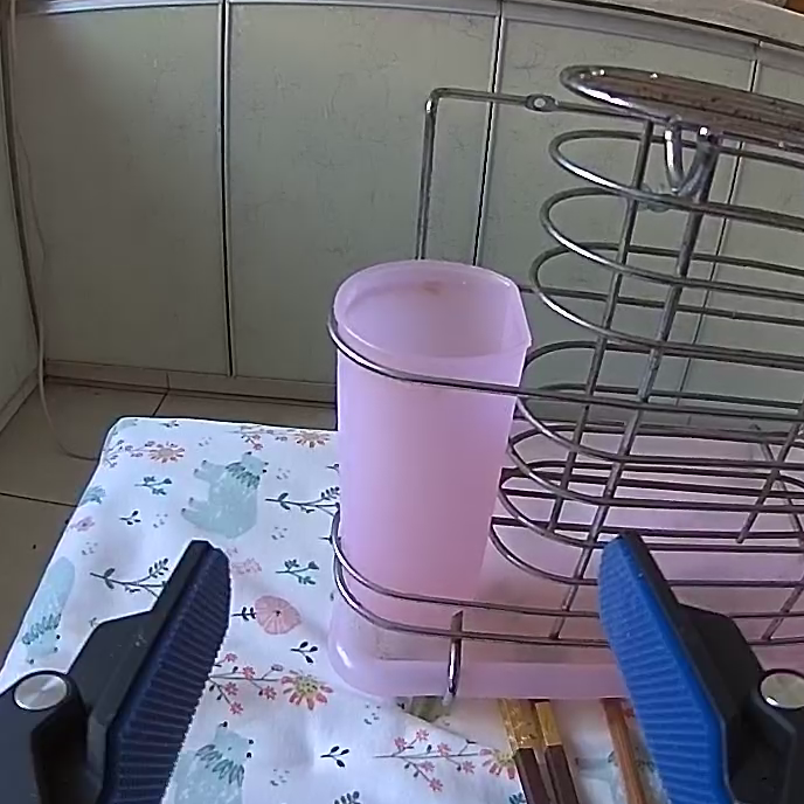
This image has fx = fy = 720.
The span of the pink cup at (421, 449) from edge to edge is 53 millimetres.
